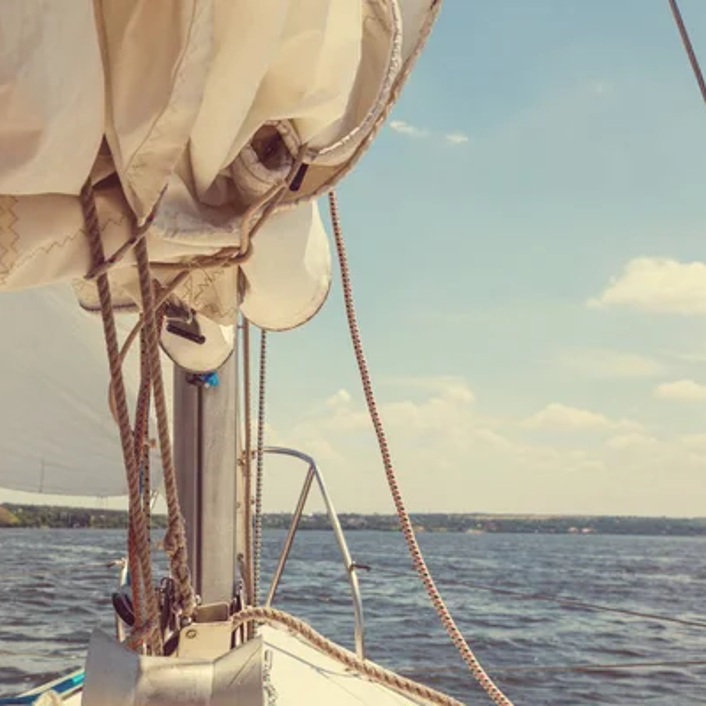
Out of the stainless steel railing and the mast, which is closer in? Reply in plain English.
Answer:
the mast
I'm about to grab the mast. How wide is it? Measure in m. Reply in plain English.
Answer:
0.14 m, roughly.
